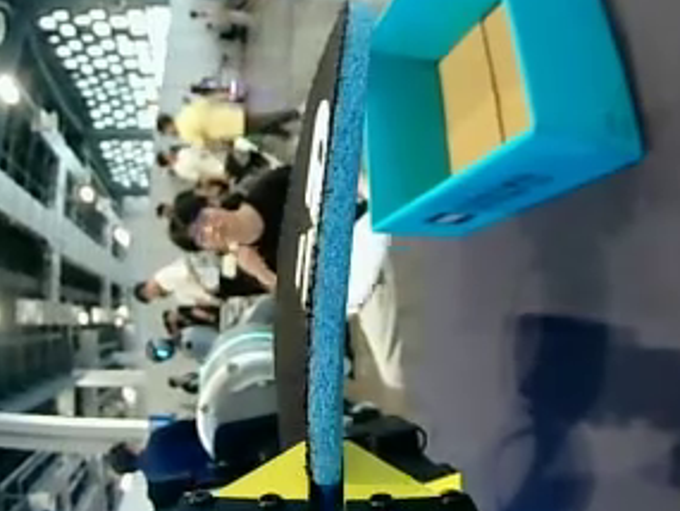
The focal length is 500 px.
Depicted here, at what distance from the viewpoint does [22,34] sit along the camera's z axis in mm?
5912

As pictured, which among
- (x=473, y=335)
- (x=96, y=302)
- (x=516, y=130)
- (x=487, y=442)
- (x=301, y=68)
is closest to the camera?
(x=516, y=130)

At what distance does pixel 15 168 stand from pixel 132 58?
8.101 feet

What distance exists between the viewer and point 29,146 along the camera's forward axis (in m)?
6.534

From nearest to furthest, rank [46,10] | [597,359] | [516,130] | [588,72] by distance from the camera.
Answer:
[588,72] → [597,359] → [516,130] → [46,10]

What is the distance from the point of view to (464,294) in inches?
28.27

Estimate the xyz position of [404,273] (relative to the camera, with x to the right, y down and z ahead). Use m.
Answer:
(0.119, 0.033, 0.921)

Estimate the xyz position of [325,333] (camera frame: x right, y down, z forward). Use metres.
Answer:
(-0.003, 0.016, 0.101)

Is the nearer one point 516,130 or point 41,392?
point 516,130

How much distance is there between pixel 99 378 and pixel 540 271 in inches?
298.26

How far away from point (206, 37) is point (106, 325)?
4.806 meters

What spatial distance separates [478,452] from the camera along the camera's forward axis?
25.94 inches

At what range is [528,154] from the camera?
1.291 ft

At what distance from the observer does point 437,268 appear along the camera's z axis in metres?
0.798

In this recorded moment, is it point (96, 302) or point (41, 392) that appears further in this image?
point (96, 302)

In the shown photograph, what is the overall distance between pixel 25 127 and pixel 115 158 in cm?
168.6

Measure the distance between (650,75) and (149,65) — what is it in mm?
7926

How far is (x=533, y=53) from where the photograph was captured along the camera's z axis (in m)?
0.367

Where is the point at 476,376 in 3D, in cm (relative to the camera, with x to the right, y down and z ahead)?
(19.3, 17.0, 68.0)

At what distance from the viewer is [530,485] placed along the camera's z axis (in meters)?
0.538

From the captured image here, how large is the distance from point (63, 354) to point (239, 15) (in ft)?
19.535

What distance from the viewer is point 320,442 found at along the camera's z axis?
10.0 cm

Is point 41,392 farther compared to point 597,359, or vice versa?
point 41,392
